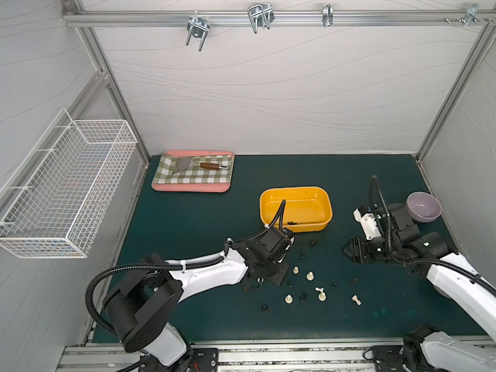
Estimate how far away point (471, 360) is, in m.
0.532
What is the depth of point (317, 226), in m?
0.986
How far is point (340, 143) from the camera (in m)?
1.226
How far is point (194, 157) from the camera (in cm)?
123.1
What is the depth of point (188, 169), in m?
1.170
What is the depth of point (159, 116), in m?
1.102
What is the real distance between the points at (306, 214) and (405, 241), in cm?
47.9
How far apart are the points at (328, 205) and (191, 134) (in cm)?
61.1
